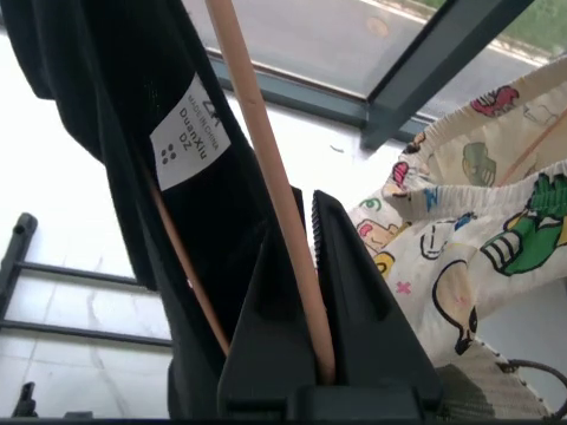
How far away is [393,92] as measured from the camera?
1.294 meters

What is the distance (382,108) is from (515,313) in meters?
0.929

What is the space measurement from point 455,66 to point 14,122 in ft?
4.314

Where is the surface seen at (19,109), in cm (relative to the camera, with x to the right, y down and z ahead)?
(-83.1, -32.6, 117.4)

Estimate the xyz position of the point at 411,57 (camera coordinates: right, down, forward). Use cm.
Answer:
(40.4, -49.0, 120.7)

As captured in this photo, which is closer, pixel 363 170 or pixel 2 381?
pixel 2 381

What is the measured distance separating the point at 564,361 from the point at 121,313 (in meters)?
1.611

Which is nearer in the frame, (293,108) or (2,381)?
(2,381)

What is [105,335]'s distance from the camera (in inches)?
39.81

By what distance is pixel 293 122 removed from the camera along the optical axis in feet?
4.718

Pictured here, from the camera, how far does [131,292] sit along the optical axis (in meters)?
1.076

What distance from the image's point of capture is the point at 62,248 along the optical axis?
42.33 inches

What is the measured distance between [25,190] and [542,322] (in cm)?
187.6

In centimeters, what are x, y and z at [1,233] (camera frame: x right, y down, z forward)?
(-78.3, 5.8, 103.6)

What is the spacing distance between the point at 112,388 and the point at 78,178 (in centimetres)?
62.5

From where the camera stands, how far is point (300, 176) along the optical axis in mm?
1388

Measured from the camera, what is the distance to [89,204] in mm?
1150

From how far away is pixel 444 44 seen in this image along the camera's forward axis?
3.431 feet

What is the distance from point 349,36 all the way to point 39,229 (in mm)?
1098

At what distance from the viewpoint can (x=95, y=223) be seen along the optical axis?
1134 millimetres
